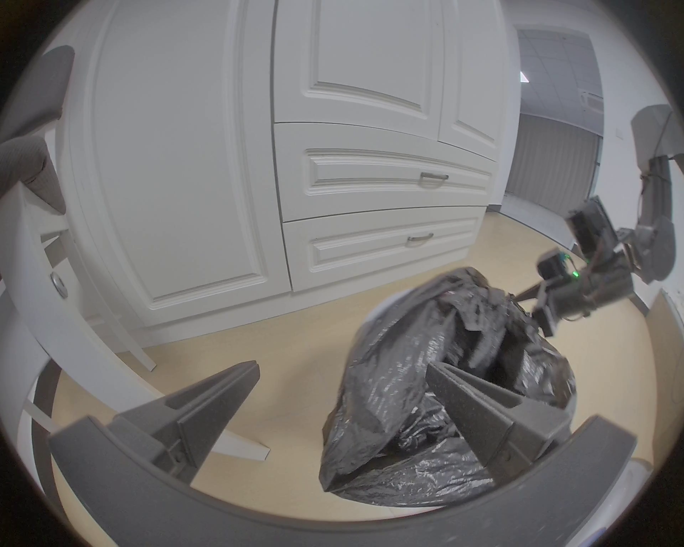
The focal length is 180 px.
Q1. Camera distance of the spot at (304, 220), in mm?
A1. 367

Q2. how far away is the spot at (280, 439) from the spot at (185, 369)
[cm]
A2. 28.9

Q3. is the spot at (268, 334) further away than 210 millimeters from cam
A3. yes

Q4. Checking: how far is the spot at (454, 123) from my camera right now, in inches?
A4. 14.3

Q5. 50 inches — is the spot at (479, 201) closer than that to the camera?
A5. yes

